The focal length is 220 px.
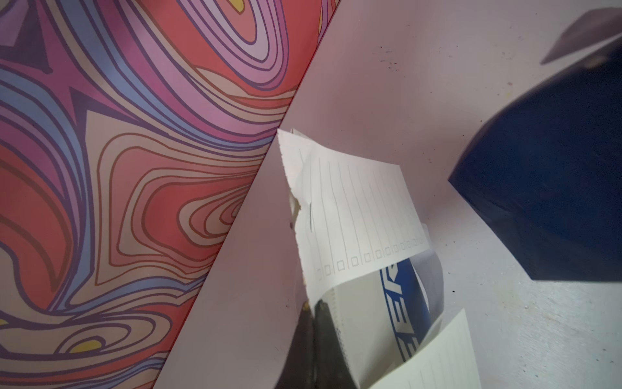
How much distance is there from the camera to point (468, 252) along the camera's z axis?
0.31 m

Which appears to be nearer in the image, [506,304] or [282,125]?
[506,304]

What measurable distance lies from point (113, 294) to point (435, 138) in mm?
524

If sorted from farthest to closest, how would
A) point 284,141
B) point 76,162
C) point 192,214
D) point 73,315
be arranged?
point 192,214, point 73,315, point 76,162, point 284,141

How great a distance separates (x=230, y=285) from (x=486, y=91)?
1.792 ft

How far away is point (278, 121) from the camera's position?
19.39 inches

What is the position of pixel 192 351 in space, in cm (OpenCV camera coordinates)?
(-20.1, 25.1, 36.4)

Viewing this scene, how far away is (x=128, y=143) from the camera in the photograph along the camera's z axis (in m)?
0.26

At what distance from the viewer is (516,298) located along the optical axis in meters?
0.28

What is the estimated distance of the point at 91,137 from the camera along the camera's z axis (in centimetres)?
22.7

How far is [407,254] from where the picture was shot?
15.0 centimetres

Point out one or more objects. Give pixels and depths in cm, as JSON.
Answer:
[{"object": "lined receipt", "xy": [353, 219], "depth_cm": 12.6}]

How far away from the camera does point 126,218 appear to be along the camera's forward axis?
276mm

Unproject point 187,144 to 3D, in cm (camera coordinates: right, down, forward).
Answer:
(-18.6, -6.5, 32.4)

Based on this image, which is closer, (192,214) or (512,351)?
(512,351)

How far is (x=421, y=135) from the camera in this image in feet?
1.25

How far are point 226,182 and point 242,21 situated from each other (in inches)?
9.90

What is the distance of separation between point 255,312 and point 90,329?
0.671ft
